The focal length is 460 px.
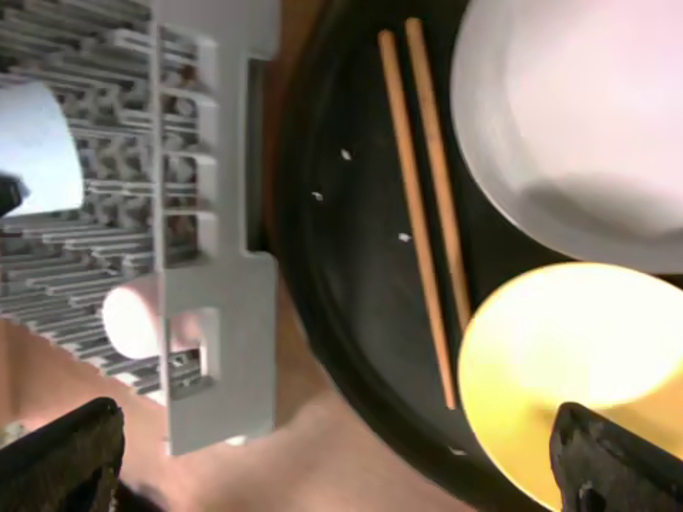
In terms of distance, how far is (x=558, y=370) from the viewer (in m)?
0.253

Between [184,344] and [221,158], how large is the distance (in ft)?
0.458

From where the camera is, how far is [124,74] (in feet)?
1.494

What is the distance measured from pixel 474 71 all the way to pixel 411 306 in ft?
0.484

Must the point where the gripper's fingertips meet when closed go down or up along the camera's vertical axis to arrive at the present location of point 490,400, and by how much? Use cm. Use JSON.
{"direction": "down", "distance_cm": 4.2}

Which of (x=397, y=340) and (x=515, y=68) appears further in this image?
(x=397, y=340)

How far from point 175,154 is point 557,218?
0.776 feet

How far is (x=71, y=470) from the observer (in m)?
0.077

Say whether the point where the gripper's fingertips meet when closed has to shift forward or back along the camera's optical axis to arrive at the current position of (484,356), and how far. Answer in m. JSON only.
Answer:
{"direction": "forward", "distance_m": 0.147}

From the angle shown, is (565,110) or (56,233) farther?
(56,233)

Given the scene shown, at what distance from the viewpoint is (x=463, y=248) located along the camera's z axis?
280 mm

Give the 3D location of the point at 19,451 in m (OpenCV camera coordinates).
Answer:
(-0.048, 0.029, 0.068)

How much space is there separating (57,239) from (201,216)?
31.9 centimetres

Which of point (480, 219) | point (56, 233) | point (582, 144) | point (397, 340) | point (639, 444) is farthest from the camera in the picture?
point (56, 233)

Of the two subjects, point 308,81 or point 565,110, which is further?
point 308,81

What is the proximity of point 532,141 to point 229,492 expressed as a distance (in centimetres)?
43.2

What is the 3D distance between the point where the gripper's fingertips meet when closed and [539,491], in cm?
17.9

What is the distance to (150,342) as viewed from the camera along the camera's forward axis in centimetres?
33.0

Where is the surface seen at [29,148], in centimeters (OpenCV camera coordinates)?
(-17.3, -6.0, 25.2)

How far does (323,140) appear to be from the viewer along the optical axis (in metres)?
0.335

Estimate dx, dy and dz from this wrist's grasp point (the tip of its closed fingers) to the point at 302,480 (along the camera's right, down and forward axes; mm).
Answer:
(-32, 159, 303)

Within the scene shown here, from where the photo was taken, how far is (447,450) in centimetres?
30.3

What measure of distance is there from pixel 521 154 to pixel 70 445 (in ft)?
0.797

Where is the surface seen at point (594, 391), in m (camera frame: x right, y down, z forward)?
(0.133, 0.071, 0.243)

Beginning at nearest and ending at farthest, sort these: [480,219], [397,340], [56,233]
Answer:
[480,219] → [397,340] → [56,233]

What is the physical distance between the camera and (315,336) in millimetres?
348

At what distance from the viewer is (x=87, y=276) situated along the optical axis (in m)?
0.549
